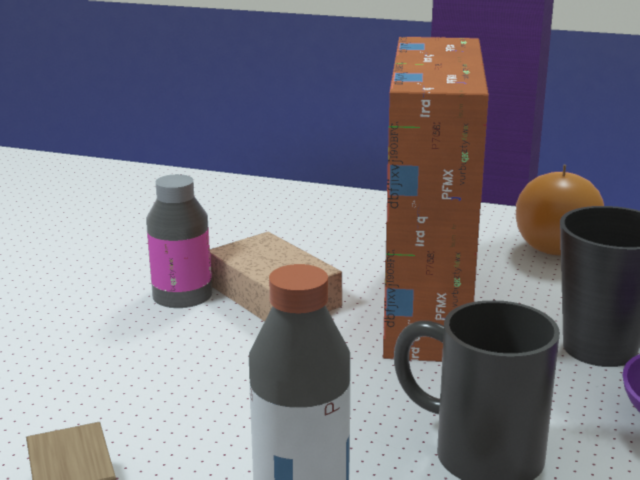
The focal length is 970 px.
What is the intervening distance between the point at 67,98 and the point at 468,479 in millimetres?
3308

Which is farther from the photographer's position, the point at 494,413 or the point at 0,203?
the point at 0,203

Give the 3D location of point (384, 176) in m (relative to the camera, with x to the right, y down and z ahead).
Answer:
(0.191, -0.188, 2.864)

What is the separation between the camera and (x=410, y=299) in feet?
2.247

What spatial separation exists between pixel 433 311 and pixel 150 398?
20.6 centimetres

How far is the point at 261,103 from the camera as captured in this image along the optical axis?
11.720 ft

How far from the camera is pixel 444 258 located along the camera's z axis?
2.194 feet

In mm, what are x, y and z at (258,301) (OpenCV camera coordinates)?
(-48, 48, 757)

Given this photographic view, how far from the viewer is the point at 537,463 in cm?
57.7

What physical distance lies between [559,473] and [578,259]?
15.6 centimetres

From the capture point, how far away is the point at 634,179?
2.833 metres

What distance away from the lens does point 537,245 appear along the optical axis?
85.2 cm

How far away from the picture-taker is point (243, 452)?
0.606 meters

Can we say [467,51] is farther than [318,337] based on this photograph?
Yes

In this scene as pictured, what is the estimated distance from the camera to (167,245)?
758 millimetres

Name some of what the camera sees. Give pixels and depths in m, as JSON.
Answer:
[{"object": "mug", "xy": [488, 388], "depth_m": 0.547}, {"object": "bottle", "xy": [178, 245], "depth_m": 0.758}]

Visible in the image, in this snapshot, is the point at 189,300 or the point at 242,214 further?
the point at 242,214

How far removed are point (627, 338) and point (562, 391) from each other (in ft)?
0.209
